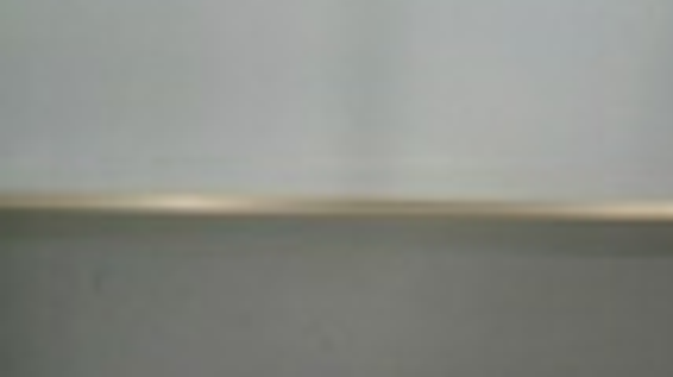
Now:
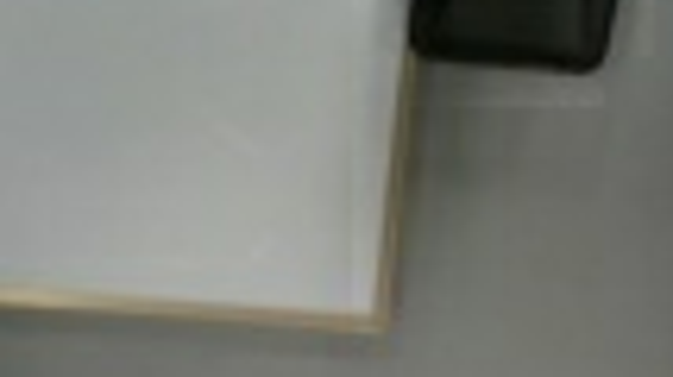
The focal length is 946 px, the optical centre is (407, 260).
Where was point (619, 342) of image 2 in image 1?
out of view
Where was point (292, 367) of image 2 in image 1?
out of view
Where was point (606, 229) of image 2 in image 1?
out of view
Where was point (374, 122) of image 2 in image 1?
out of view
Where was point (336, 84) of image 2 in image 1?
out of view
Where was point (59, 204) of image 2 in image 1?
out of view
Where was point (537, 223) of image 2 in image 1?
out of view
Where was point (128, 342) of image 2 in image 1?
out of view
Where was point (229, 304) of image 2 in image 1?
out of view
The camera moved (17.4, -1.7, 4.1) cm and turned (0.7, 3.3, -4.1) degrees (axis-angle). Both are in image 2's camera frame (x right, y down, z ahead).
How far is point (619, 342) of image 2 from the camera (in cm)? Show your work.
Same point in image 1: out of view, so can't triangulate
Depth by eye ≈ 30.8 cm
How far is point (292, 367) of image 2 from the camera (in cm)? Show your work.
Same point in image 1: out of view, so can't triangulate
Depth by eye ≈ 31.2 cm
